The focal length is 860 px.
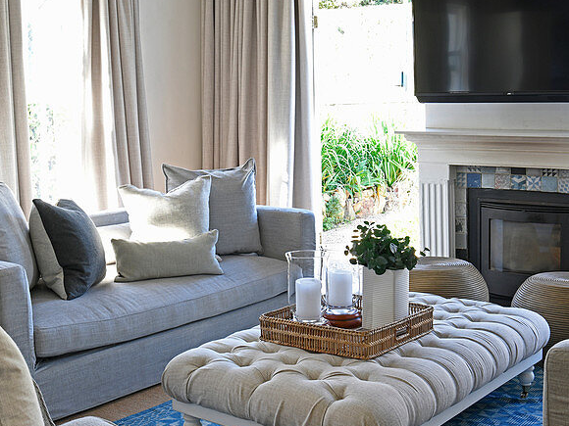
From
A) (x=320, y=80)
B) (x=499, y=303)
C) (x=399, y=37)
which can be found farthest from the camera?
(x=399, y=37)

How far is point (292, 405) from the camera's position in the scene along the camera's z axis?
2.74 m

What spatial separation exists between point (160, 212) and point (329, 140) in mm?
3523

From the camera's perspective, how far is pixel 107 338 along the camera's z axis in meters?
3.66

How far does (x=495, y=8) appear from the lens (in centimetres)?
477

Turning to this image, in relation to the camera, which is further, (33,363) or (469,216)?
(469,216)

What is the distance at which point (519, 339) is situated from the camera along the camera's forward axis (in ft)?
11.2

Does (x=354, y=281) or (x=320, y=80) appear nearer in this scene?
(x=354, y=281)

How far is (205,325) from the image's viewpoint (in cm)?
412

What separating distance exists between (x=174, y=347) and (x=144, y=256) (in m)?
0.49

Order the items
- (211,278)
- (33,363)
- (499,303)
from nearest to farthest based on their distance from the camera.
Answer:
(33,363) → (211,278) → (499,303)

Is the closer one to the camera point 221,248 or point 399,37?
point 221,248

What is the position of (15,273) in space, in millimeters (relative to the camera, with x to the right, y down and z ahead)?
(-1042, 235, 3341)

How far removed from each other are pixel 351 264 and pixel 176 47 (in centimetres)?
330

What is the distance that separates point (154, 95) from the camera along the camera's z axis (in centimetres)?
604

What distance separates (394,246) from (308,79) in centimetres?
300

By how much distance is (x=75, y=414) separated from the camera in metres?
3.63

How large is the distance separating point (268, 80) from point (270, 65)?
0.11 m

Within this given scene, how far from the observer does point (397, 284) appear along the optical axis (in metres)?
3.21

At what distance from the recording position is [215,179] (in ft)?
15.7

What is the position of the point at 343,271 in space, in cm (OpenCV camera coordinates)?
(24, 24, 342)

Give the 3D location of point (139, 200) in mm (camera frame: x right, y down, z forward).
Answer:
(-739, -65, 4399)

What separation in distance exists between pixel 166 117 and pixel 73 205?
2.22m
